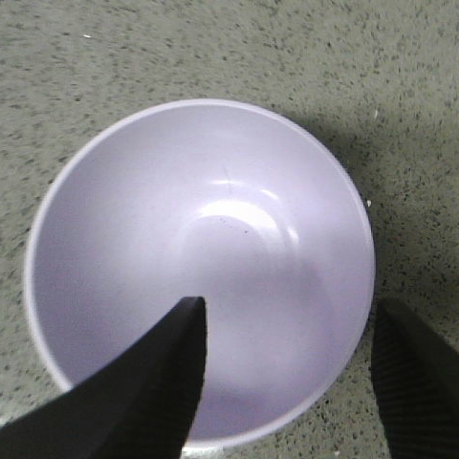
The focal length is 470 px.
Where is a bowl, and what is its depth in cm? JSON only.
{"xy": [207, 198], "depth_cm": 23.5}
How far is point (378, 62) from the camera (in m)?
0.271
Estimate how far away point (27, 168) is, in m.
0.244
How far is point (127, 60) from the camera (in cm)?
25.8
